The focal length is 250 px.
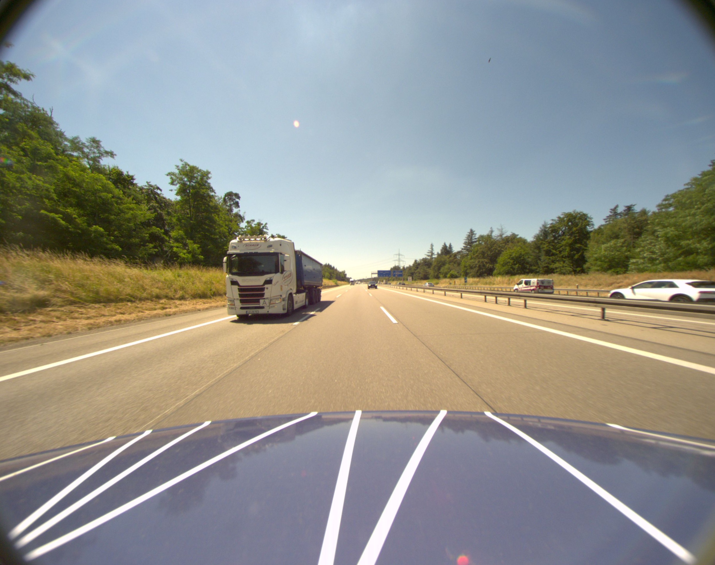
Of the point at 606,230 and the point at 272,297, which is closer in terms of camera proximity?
the point at 272,297

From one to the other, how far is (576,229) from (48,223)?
80989mm

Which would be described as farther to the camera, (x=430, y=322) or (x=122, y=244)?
(x=122, y=244)

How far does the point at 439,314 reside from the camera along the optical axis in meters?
11.9

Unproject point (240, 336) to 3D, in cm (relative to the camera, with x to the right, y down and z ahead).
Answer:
(-389, 166, 822)

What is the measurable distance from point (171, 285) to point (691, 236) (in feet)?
165

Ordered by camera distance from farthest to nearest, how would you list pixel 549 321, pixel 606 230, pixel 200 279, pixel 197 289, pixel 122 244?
1. pixel 606 230
2. pixel 122 244
3. pixel 200 279
4. pixel 197 289
5. pixel 549 321

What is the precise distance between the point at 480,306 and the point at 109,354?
16396 millimetres

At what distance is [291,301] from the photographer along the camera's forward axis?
39.8 ft

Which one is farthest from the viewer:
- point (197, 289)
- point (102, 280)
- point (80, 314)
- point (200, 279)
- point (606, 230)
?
point (606, 230)

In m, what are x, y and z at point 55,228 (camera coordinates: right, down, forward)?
(-20.71, -3.92, 17.16)

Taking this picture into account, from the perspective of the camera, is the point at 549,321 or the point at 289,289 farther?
the point at 289,289

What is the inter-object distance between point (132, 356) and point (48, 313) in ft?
23.2

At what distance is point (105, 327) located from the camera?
10.2m

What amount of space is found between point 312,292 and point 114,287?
1068 centimetres

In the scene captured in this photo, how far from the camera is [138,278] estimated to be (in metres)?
15.3

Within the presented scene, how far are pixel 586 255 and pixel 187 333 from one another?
236 feet

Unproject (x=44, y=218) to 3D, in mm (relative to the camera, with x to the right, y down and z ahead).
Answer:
(-21509, -4572, 17184)

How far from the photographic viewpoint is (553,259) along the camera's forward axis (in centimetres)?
5816

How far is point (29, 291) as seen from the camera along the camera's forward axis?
9.84 metres

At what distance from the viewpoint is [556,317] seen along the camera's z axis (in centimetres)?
1051

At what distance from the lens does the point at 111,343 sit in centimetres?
781

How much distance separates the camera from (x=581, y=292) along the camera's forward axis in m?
31.8
